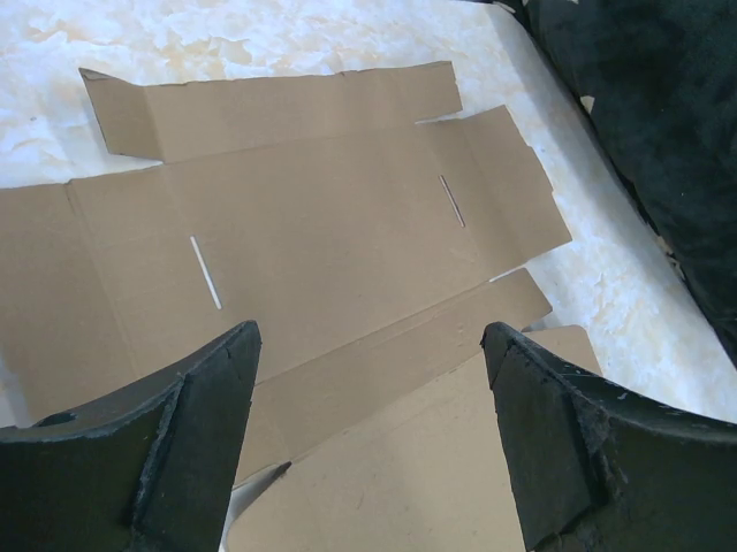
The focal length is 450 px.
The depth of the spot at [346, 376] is three hundred fifty-nine millimetres.
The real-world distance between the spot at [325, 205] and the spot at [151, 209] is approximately one hundred thirty-nine millimetres.
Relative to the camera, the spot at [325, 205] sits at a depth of three hundred ninety-five millimetres.
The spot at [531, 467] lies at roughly one hundred five millimetres from the camera.
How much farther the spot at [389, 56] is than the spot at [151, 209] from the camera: one hundred sixty millimetres.
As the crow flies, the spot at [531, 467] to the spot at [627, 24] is five hundred sixty millimetres.
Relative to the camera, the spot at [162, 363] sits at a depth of three hundred one millimetres.
